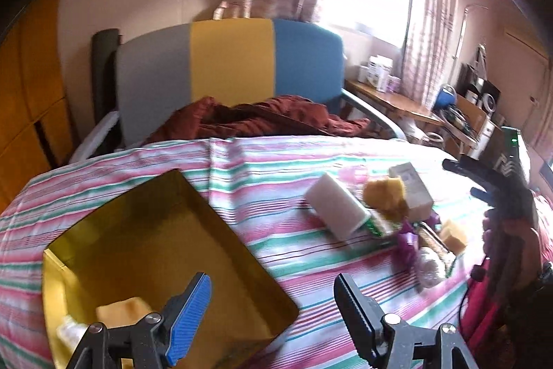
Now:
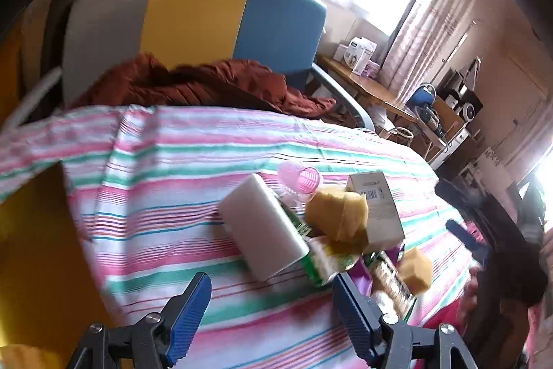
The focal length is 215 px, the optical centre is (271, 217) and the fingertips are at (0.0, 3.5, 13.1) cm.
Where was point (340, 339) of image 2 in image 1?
[403, 282]
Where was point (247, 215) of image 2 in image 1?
[326, 198]
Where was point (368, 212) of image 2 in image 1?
[404, 188]
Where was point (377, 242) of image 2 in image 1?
[415, 207]
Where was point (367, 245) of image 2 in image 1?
[408, 210]
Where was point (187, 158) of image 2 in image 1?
[271, 170]
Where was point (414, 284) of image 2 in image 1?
[452, 244]
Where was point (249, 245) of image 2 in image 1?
[330, 218]
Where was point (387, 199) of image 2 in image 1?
[416, 179]
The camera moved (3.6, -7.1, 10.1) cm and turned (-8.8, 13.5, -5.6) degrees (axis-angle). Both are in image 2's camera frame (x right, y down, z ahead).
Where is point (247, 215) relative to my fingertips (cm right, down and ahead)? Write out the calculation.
Same point in image 1: (326, 198)
Lens distortion: small
Corrected for the turn = (326, 198) rotated by (8.8, -13.5, 5.6) degrees = (278, 168)
Shift in y = 168 - 215 = -47 px
Pixels from centre = 168 - 217 = -49 px
Depth = (focal length * move down - pixels from centre * move ahead) / shift = (215 * (-7.1) - (-49) * 10.1) / (-47) = (-1526.5 - (-494.9)) / (-47) = -1031.6 / (-47) = 21.9 cm
Right of the camera = (x - centre x) * depth / focal length = (247 - 271) * 21.9 / 215 = -2.4 cm
Down from the camera = (y - centre y) * depth / focal length = (215 - 217) * 21.9 / 215 = -0.2 cm
From the fingertips = (right, down, depth) - fingertips = (-2.4, -0.2, 21.9) - (0.0, 3.5, 13.1) = (-2.4, -3.7, 8.8) cm
Would the fingertips close on that exact spot? no
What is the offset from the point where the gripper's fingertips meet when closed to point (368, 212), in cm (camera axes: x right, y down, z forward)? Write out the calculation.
Same point in image 1: (404, 188)
Lens distortion: large, but it mostly cancels out here
Corrected for the turn = (404, 188) rotated by (8.8, -13.5, 5.6) degrees = (348, 168)
Shift in y = 168 - 212 = -44 px
Pixels from centre = 168 - 217 = -49 px
Depth = (focal length * move down - pixels from centre * move ahead) / shift = (215 * (-7.1) - (-49) * 10.1) / (-44) = (-1526.5 - (-494.9)) / (-44) = -1031.6 / (-44) = 23.4 cm
Right of the camera ~ 11.3 cm
Down from the camera ~ -0.6 cm
From the fingertips = (right, down, depth) - fingertips = (11.3, -0.6, 23.4) - (0.0, 3.5, 13.1) = (11.3, -4.1, 10.3) cm
Would the fingertips close on that exact spot? no
